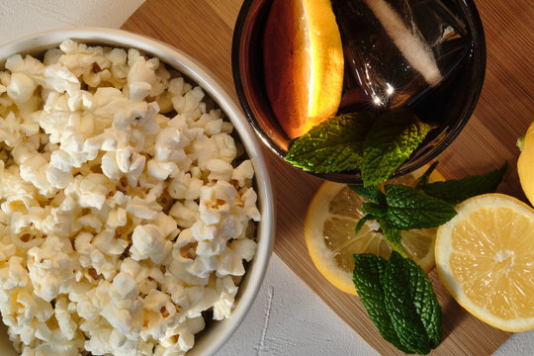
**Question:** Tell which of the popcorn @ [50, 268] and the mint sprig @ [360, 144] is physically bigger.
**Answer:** The mint sprig.

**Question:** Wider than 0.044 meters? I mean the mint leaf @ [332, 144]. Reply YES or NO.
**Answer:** NO.

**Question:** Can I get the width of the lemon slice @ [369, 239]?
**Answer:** 0.06 meters.

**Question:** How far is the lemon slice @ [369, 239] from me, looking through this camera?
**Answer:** 0.39 meters.

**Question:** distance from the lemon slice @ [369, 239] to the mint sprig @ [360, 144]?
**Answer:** 0.07 meters.

